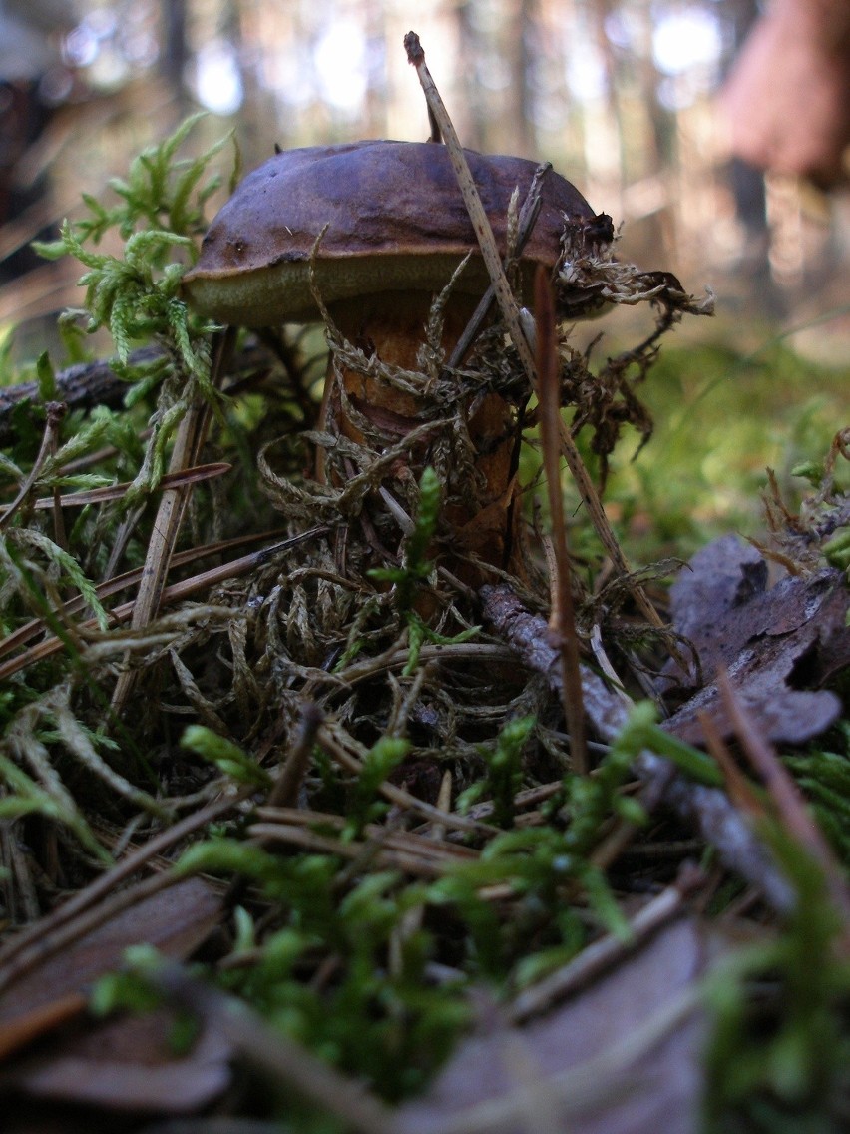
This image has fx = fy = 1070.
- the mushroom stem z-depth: 18 centimeters.
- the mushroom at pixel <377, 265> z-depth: 16 centimeters.
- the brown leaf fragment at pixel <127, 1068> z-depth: 10 centimeters.
